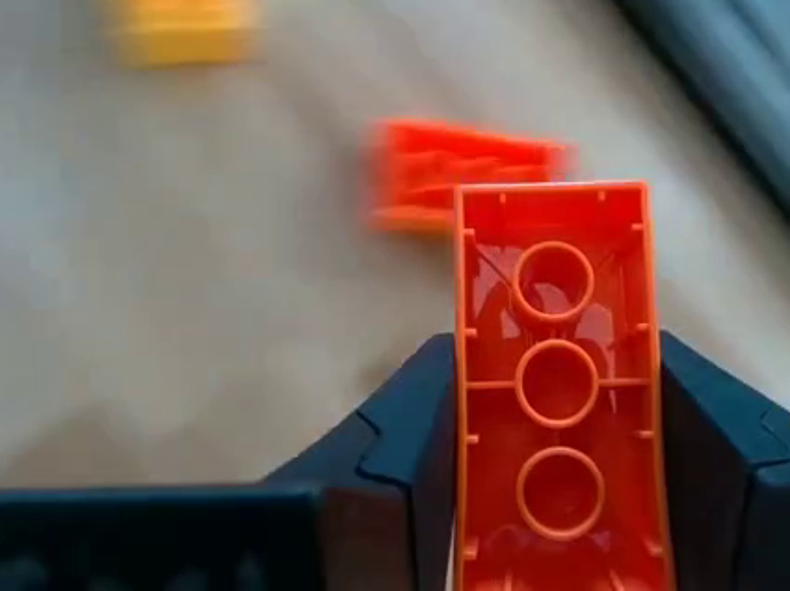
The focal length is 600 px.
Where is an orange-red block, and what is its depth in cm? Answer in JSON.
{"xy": [554, 385], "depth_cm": 9.0}
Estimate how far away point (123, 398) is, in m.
0.16
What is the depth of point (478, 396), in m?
0.09
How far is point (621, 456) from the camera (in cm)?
8.8
